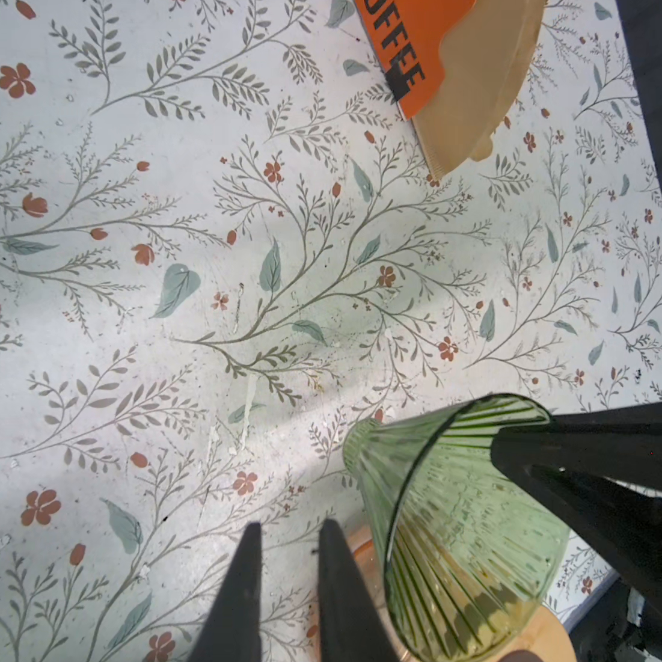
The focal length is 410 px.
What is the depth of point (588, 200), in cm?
40.4
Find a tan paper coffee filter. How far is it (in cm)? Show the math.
Pixel: (493, 77)
Endpoints: (440, 48), (525, 79)
Apparent size = √((525 − 440)² + (79 − 48)²) = 90 px
Actual size ≈ 5.6 cm
Distance from the camera = focal length × actual size ÷ apparent size = 410 × 5.6 ÷ 90 = 25.5 cm
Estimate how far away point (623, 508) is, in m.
0.159
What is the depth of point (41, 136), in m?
0.209
